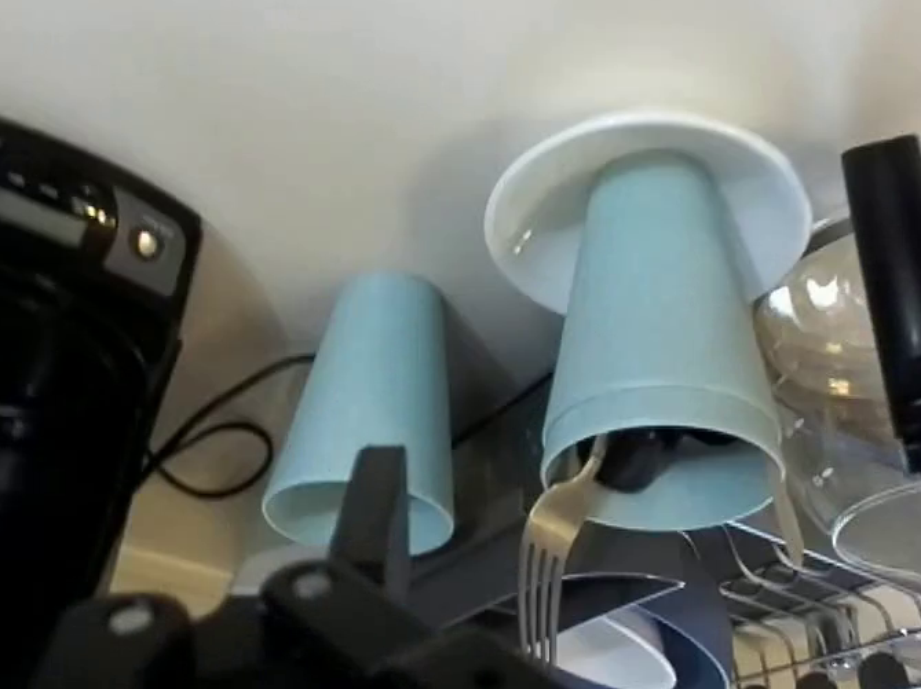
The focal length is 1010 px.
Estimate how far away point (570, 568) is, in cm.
42.5
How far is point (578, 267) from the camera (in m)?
0.42
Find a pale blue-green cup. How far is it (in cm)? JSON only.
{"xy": [658, 348], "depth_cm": 35.6}
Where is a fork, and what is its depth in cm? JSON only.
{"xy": [567, 499], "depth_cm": 38.7}
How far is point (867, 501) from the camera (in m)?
0.42
